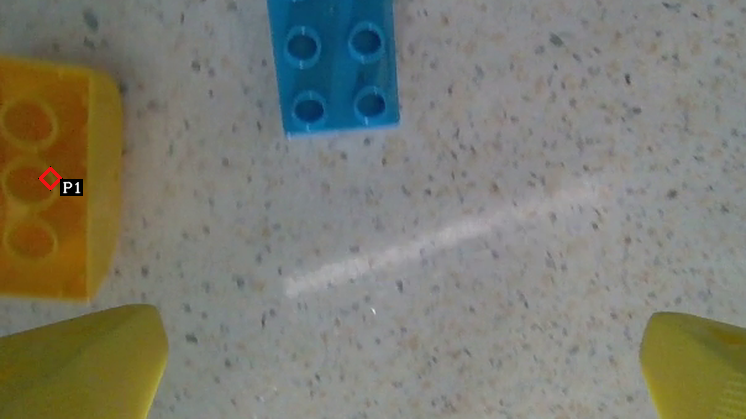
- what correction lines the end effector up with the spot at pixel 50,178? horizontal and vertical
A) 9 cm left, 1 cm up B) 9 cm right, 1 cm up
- A
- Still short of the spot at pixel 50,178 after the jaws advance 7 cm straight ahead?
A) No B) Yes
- A
